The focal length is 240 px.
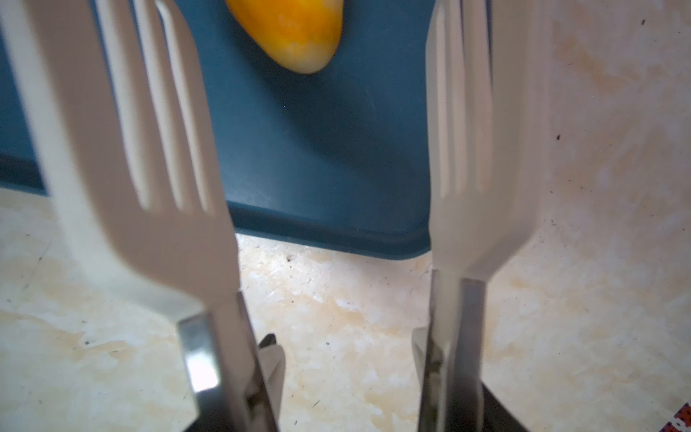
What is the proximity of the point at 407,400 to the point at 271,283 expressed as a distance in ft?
0.47

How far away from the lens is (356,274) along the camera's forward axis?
0.15 metres

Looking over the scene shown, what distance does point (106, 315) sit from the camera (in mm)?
135

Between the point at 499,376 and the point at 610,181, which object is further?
the point at 499,376

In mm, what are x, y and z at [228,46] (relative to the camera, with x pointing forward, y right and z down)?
(104, -53, -66)

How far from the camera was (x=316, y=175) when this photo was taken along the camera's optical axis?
0.415 ft

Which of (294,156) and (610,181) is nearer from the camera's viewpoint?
(294,156)

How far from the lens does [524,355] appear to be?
0.644ft

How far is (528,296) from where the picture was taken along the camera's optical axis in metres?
0.18

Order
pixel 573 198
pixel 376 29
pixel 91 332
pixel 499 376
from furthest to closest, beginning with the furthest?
pixel 499 376
pixel 573 198
pixel 91 332
pixel 376 29

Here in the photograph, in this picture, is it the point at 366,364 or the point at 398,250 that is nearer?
the point at 398,250

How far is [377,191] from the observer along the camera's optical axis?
134mm

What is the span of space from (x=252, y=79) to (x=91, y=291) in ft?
0.45

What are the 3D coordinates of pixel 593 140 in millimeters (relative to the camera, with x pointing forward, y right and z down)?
(152, 153, -41)

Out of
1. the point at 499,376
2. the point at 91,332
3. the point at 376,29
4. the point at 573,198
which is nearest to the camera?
the point at 376,29

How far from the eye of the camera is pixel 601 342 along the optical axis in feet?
0.68

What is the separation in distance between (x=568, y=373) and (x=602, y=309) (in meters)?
0.06

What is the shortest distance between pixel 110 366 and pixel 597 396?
39.4cm

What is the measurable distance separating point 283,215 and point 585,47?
188 millimetres

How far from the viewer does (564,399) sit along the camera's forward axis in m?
0.22

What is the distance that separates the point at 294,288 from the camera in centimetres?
14.8

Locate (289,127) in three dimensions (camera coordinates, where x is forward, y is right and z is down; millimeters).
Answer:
(117, -29, -38)
